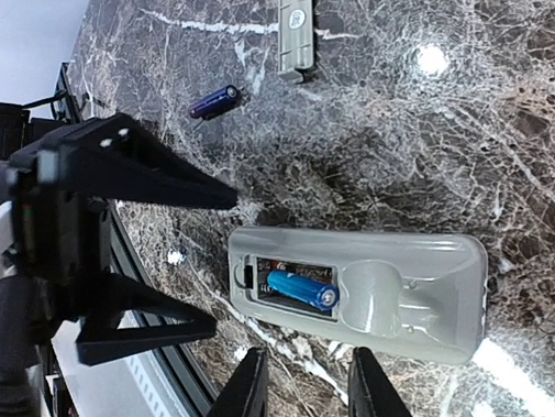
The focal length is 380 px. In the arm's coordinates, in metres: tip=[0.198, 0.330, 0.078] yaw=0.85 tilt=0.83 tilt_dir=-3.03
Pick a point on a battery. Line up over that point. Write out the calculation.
Battery: pixel (222, 100)
Where the gripper would land: (389, 320)
Gap right in the image ≈ -0.117 m
Gap up in the image ≈ 0.104 m
Image right, in the arm's axes = (cos(yaw), sin(yaw)) = (cos(0.85), sin(0.85)) = (0.660, 0.751)
Image up, in the arm's axes = (-sin(yaw), cos(yaw)) = (-0.751, 0.660)
Move = gap right × image right + gap up × image up = -0.117 × (0.660, 0.751) + 0.104 × (-0.751, 0.660) = (-0.155, -0.019) m
Target = tip + move = (0.198, 0.330) + (-0.155, -0.019) = (0.043, 0.311) m
Length of the move = √((-0.155)² + (-0.019)²) = 0.156 m
Already lined up (within 0.02 m)? 0.156 ≥ 0.02, so no
